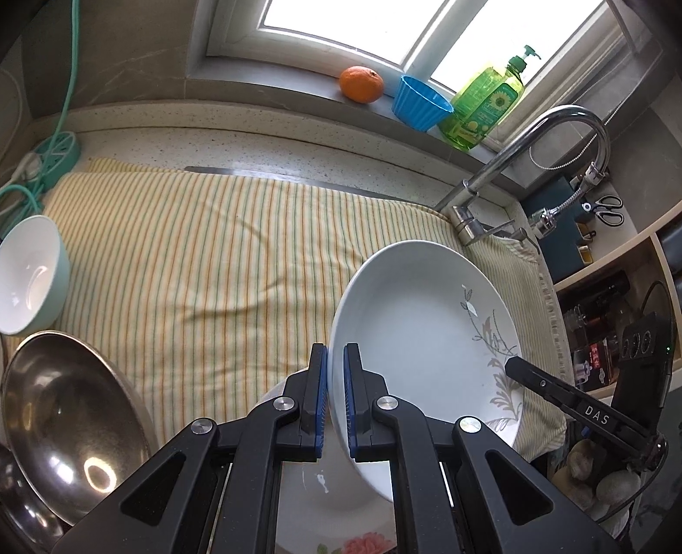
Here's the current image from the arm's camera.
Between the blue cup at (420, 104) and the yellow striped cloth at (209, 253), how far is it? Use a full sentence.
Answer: The straight-line distance between the yellow striped cloth at (209, 253) and the blue cup at (420, 104) is 38.7 centimeters.
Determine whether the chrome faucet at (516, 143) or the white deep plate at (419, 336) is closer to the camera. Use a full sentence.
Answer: Of the chrome faucet at (516, 143) and the white deep plate at (419, 336), the one in front from the camera's view is the white deep plate.
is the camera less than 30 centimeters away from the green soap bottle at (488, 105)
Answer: no
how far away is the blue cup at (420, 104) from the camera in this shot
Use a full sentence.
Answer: In this image, the depth of the blue cup at (420, 104) is roughly 35.8 centimeters.
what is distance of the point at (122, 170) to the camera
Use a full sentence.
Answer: Measured from the camera, the point at (122, 170) is 24.9 centimeters away.
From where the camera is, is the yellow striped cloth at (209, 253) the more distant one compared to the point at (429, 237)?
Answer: no
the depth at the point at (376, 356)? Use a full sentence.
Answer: The point at (376, 356) lies at roughly 15.3 centimeters from the camera.
